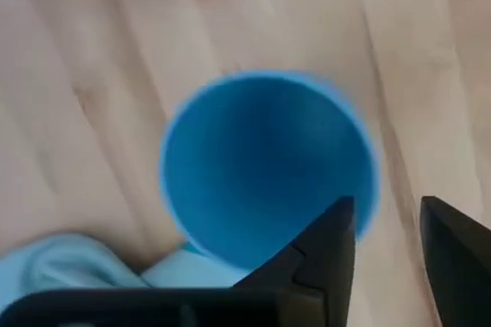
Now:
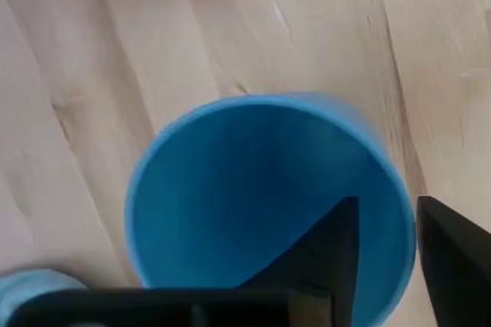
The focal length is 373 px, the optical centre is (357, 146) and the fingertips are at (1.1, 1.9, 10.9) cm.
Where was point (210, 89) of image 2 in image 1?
[212, 70]
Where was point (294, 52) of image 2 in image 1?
[283, 37]
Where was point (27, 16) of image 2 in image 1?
[48, 9]
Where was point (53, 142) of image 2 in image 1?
[75, 123]
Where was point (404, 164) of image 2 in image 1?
[381, 131]
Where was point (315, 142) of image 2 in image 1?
[304, 114]
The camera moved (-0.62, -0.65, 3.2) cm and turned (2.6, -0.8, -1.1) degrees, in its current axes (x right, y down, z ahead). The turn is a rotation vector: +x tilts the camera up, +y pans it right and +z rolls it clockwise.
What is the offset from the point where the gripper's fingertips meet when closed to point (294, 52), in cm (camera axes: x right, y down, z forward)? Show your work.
In image 1: (283, 37)
Lens distortion: small
With the camera's turn undone = (283, 37) rotated by (-2.6, 0.8, 1.1) degrees = (291, 54)
Disparity in x = 291 - 294 = -3 px, too small to triangulate
Depth ≈ 18.7 cm
Right of the camera = (x - centre x) × depth / focal length = (294 - 357) × 18.7 / 373 = -3.2 cm
Down from the camera = (y - centre y) × depth / focal length = (52 - 146) × 18.7 / 373 = -4.7 cm
Offset = (right, down, depth) - fingertips = (-3.2, -4.7, 18.7) - (1.1, 1.9, 10.9) = (-4.3, -6.6, 7.8) cm
Between the fingers? no
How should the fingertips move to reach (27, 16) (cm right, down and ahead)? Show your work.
In image 1: (48, 9)
Lens distortion: small
With the camera's turn undone = (48, 9) rotated by (-2.6, 0.8, 1.1) degrees = (64, 24)
Disparity in x = 64 - 27 = 37 px
Pixels from centre = 64 - 357 = -293 px
Depth = (focal length × move right - pixels from centre × move ahead) / disparity = (373 × (-0.62) - (-293) × 3.2) / 37 = (-231.26 - (-937.6)) / 37 = 706.34 / 37 = 19.1 cm
Right of the camera ≈ -17.1 cm
Down from the camera ≈ -6.8 cm
Offset = (right, down, depth) - fingertips = (-17.1, -6.8, 19.1) - (1.1, 1.9, 10.9) = (-18.2, -8.7, 8.2) cm
Between the fingers? no
